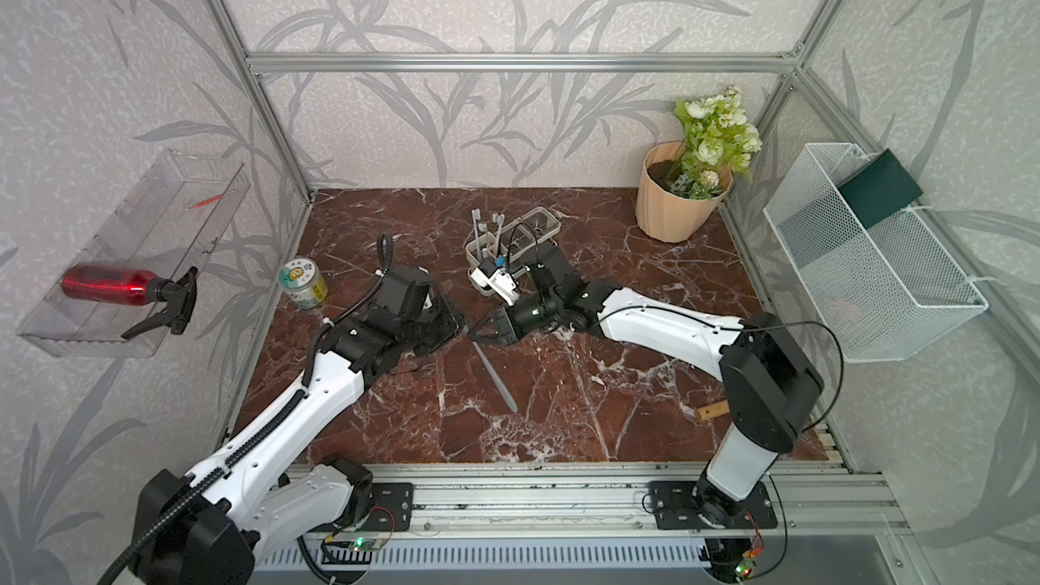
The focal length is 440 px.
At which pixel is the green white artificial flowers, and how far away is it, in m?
(720, 140), 0.933 m
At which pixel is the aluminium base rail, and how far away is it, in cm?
(452, 502), 76.7 cm
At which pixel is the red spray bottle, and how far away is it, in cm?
(123, 285), 55.6 cm
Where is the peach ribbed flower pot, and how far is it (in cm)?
(666, 215), 102.9 cm
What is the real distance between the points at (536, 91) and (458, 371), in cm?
65.7
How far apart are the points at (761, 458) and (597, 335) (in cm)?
23.8
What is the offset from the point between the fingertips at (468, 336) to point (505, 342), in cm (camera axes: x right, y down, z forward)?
6.5, -0.8, -7.1
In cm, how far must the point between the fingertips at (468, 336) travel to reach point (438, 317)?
10.8
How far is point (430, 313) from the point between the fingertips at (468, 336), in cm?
12.2
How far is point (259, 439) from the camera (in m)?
0.44
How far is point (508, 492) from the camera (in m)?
0.77
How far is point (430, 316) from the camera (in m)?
0.68
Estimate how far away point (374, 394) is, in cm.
87.8
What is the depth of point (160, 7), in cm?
74.9
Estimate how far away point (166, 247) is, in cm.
76.5
